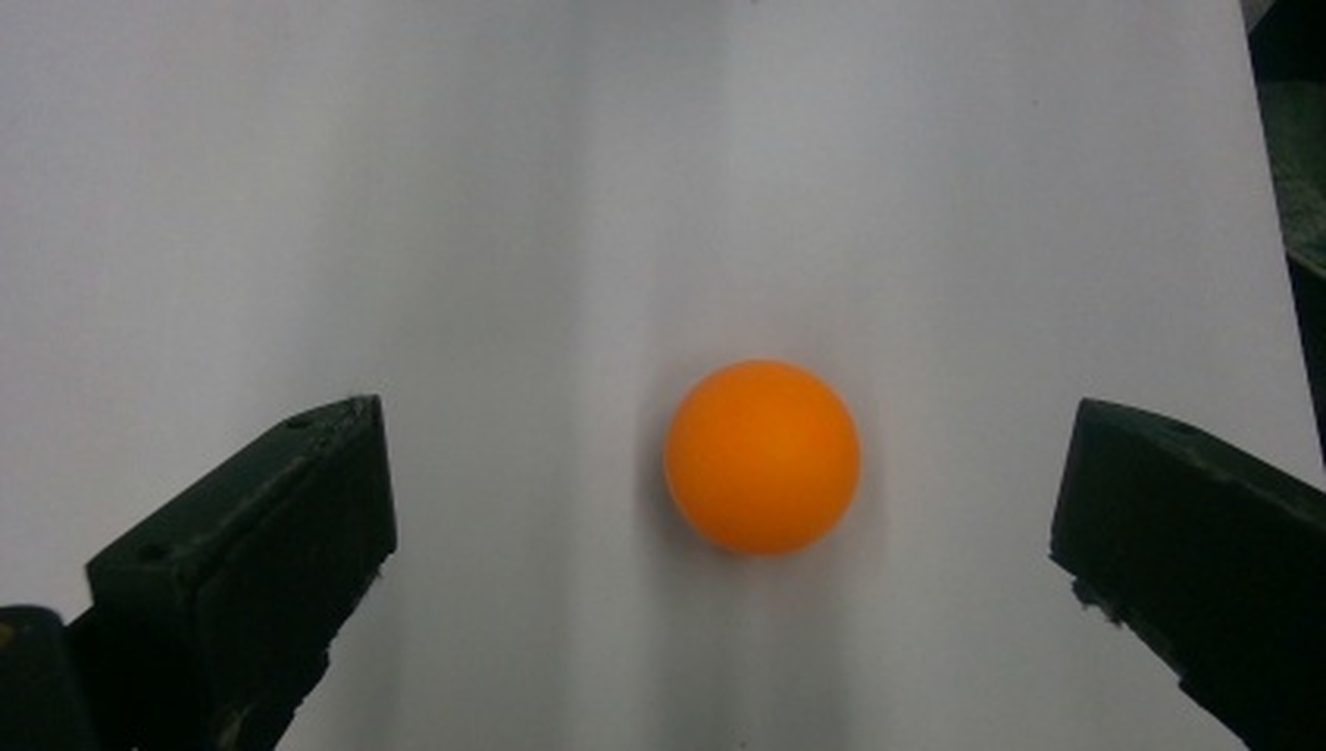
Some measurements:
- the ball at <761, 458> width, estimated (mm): 39
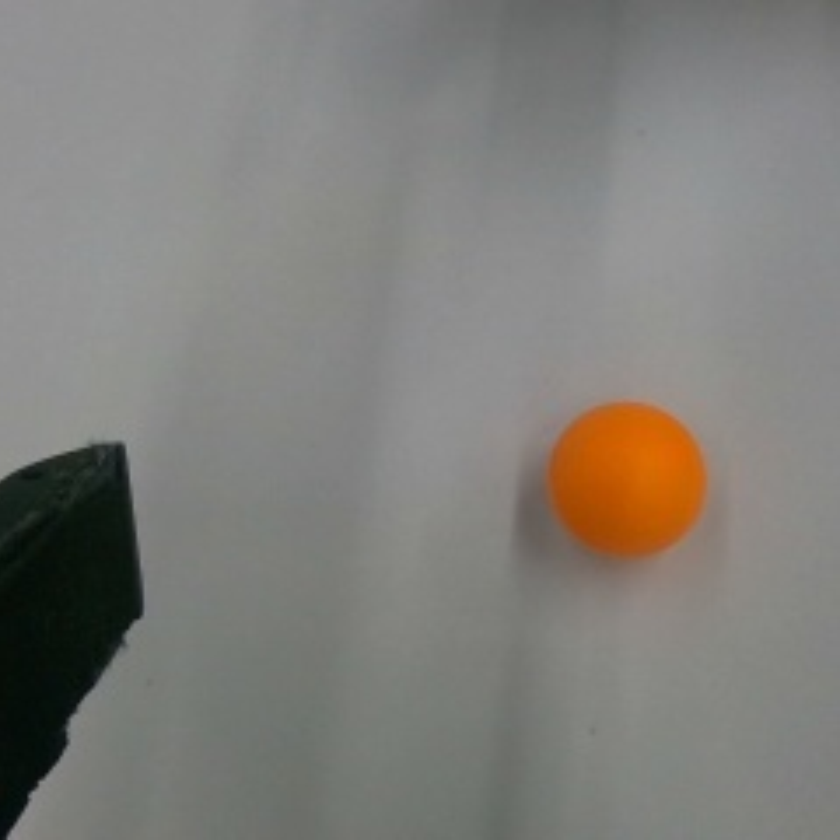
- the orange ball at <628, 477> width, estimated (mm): 39
